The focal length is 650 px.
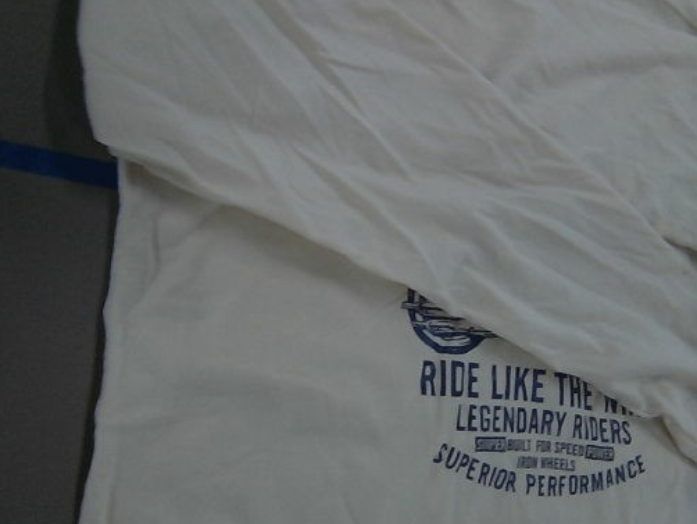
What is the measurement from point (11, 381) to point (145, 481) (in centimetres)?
6.0

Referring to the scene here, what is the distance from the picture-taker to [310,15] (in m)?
0.296

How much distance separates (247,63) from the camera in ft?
0.926

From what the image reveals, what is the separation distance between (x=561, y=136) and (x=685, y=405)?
0.168 m

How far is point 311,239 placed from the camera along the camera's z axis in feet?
0.924

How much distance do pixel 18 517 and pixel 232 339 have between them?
9.8 centimetres

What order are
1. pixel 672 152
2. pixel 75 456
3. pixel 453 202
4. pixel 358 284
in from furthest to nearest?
pixel 672 152
pixel 453 202
pixel 358 284
pixel 75 456

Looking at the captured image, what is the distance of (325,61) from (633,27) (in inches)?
7.86

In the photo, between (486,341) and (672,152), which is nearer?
(486,341)

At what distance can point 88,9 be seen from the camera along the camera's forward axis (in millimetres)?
261

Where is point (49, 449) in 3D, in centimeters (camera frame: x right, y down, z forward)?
(-11.0, 6.9, 23.8)

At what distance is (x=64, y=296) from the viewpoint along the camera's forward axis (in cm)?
24.6

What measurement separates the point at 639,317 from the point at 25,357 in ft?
0.986

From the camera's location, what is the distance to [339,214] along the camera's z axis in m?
0.288

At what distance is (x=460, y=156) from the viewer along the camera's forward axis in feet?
1.041

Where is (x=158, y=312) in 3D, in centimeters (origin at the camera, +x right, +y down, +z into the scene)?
(-7.4, 2.0, 25.6)

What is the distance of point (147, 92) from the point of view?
0.265m

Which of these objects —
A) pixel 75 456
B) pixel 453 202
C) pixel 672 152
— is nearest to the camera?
pixel 75 456

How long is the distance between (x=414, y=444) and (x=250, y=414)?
76 millimetres

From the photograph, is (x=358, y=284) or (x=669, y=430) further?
(x=669, y=430)

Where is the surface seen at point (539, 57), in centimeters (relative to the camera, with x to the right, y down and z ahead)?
(10.2, -10.9, 34.6)

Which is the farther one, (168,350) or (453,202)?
(453,202)

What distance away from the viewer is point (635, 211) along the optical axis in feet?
1.168
